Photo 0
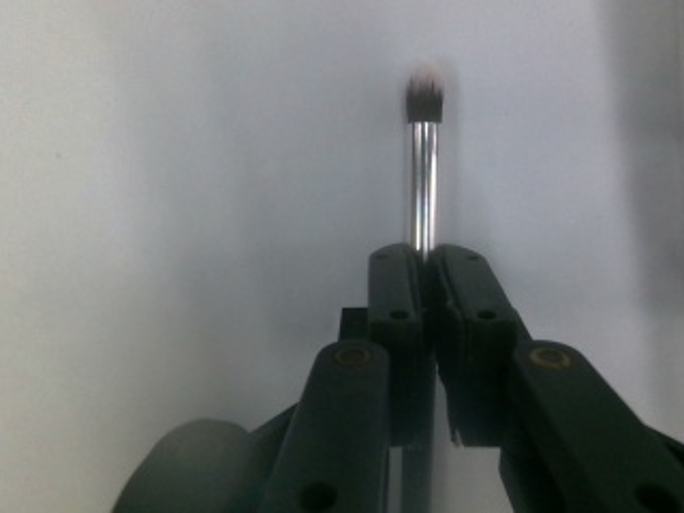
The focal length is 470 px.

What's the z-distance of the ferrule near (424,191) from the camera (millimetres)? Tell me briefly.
Maybe 105 mm.
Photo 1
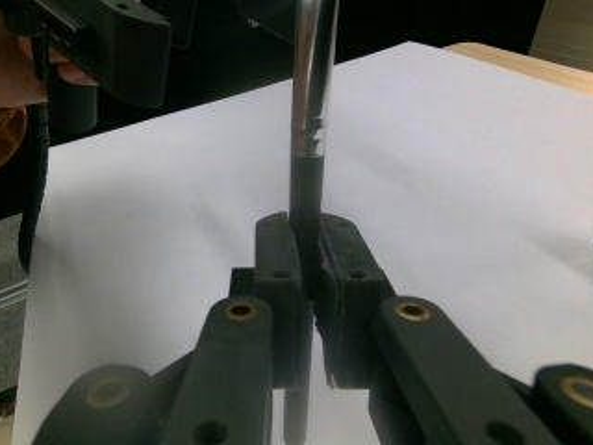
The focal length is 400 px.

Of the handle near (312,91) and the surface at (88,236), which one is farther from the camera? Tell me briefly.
Farther: the surface at (88,236)
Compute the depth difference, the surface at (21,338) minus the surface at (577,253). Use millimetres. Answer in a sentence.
The surface at (21,338) sits 809 mm further back.
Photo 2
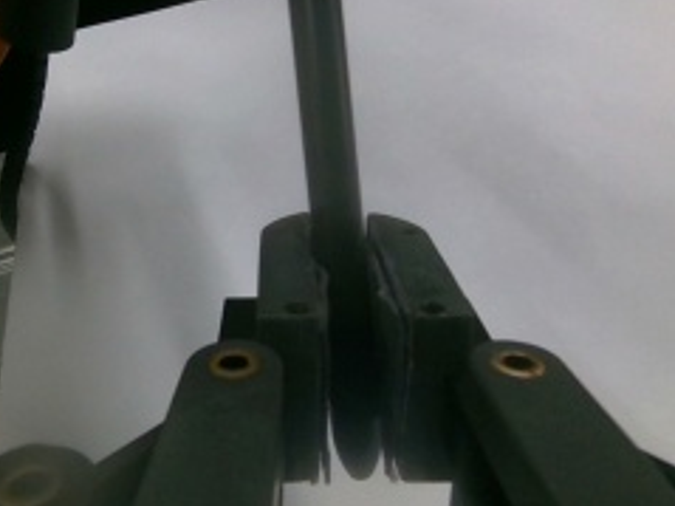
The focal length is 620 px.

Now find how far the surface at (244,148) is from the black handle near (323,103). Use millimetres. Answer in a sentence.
I get 232 mm.
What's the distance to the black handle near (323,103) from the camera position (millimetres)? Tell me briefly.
Looks like 84 mm.
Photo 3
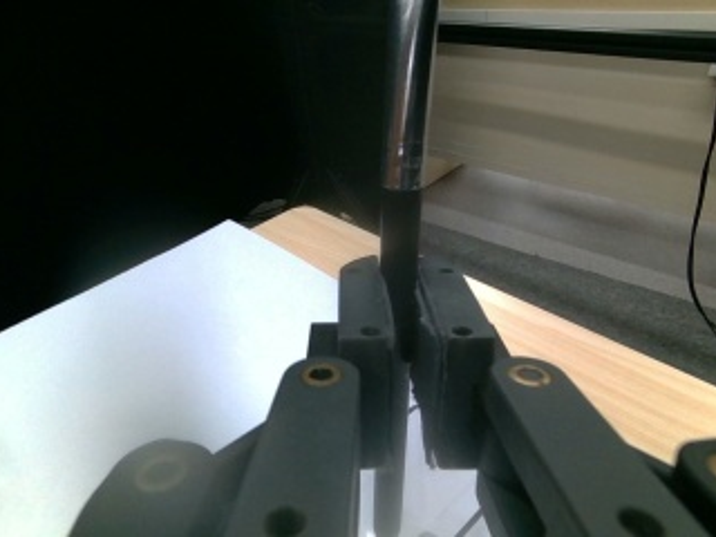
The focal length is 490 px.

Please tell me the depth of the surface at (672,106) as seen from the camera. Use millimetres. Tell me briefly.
Roughly 1105 mm from the viewpoint.
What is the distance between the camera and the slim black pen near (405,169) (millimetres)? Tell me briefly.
Roughly 82 mm.
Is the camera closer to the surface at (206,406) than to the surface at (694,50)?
Yes
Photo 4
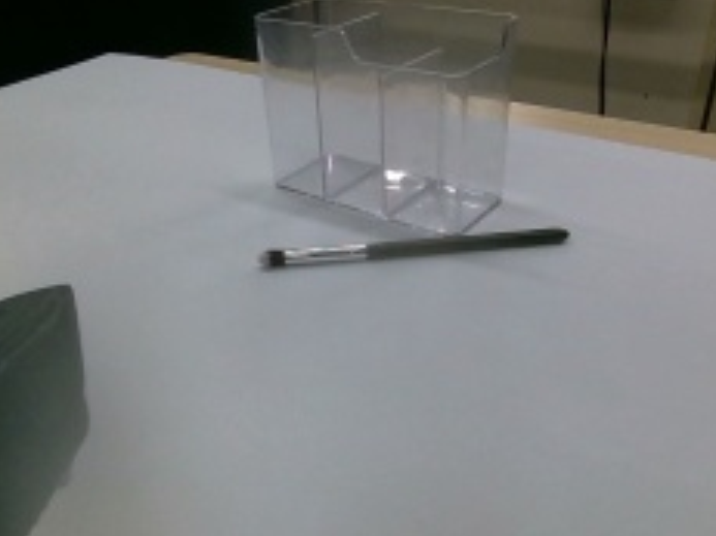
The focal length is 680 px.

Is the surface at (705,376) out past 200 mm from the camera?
Yes
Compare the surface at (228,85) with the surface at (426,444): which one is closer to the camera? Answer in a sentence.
The nearer one is the surface at (426,444).
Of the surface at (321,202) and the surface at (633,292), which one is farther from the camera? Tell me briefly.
Probably the surface at (321,202).
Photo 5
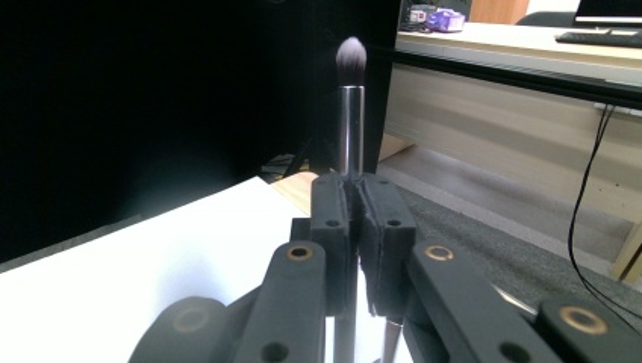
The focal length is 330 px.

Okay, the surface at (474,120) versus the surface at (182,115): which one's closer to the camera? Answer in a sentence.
The closer one is the surface at (182,115).
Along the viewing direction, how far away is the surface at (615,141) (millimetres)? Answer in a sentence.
The surface at (615,141) sits about 1000 mm away.
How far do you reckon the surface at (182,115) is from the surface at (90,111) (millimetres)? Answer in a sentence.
My estimate is 174 mm.
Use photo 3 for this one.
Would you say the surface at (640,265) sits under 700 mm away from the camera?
No
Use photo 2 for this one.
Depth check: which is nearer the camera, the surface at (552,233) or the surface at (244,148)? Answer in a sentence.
The nearer one is the surface at (552,233).
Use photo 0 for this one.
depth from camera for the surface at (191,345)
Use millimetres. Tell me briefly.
Approximately 118 mm.
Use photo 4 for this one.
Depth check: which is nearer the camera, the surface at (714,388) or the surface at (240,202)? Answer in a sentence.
The surface at (714,388) is in front.
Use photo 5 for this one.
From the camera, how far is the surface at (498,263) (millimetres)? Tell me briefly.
Around 1246 mm.
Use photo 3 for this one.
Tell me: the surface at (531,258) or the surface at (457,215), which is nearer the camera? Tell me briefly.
Should be the surface at (531,258).
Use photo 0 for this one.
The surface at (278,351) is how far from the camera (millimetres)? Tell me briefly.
115 mm, roughly.
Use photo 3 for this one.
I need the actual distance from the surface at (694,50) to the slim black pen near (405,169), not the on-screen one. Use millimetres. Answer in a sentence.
My estimate is 858 mm.
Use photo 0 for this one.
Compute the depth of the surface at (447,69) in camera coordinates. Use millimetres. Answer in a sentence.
It's roughly 102 mm from the lens.
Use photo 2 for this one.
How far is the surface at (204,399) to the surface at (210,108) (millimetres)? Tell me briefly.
About 305 mm, straight-line.
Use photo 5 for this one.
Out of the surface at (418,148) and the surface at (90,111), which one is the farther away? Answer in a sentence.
I'd go with the surface at (418,148).
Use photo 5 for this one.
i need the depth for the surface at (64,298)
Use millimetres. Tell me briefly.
Somewhere near 347 mm.
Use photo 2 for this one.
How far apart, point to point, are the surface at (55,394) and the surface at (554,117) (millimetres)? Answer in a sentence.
I get 249 mm.
